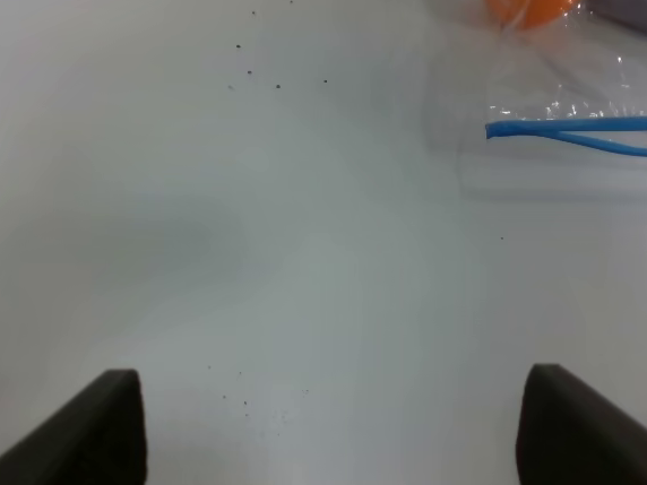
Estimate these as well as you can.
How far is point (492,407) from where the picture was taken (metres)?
0.355

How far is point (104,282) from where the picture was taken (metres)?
0.381

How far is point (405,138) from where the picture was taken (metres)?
0.448

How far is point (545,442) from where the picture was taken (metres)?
0.111

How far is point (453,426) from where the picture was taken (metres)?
0.349

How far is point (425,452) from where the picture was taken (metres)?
0.341

